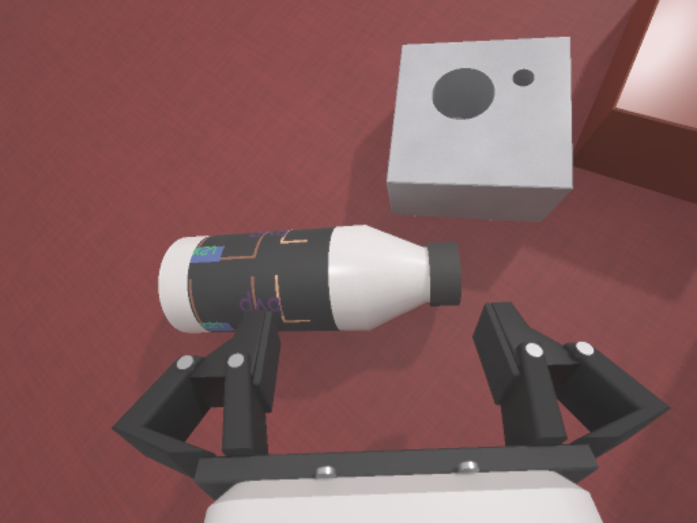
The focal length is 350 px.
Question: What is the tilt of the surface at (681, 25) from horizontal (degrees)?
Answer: 0°

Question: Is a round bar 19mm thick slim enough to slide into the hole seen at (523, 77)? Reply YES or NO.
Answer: NO

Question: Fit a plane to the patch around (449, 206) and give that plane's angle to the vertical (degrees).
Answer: 0°

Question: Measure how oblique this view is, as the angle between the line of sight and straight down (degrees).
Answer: 18°

